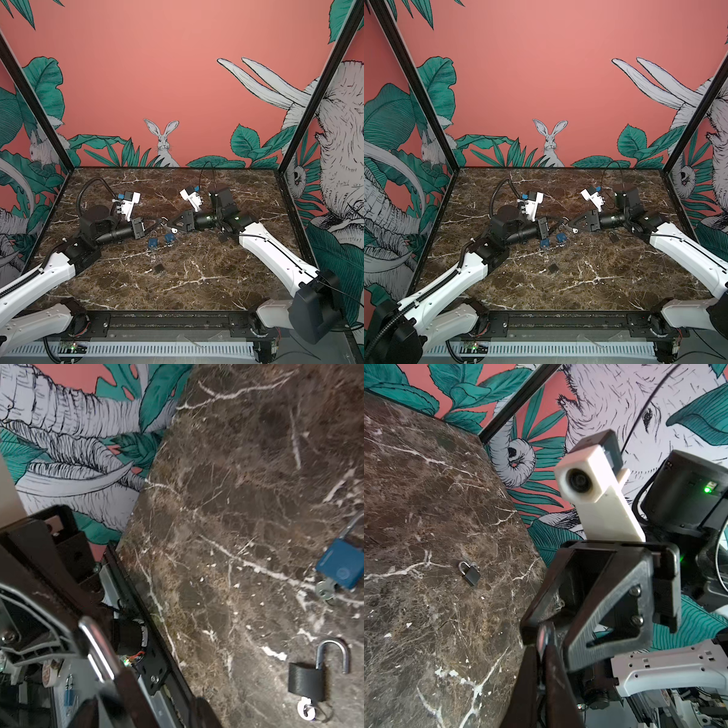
The camera is separated from the small black padlock @ (307,680) by 28.9 cm.
distance from the spot at pixel (162,379) to the dark metal padlock @ (134,713) is roughly 69.1 cm
The depth of the closed blue padlock @ (345,560) is 28.9 cm.
From the lens, the dark metal padlock @ (134,713) is about 8.5 cm away.
The distance from the camera to the spot at pixel (162,379) minus the distance to the spot at pixel (72,382) comes out to 9.1 cm.
The real-world distance between the spot at pixel (92,703) and the small black padlock @ (307,680) is approximately 26.7 cm.
Along the camera's viewing axis, the spot at pixel (111,461) is 66.5 cm out.
Of the spot at pixel (351,465) and the spot at pixel (92,703), the camera is closer to the spot at pixel (92,703).
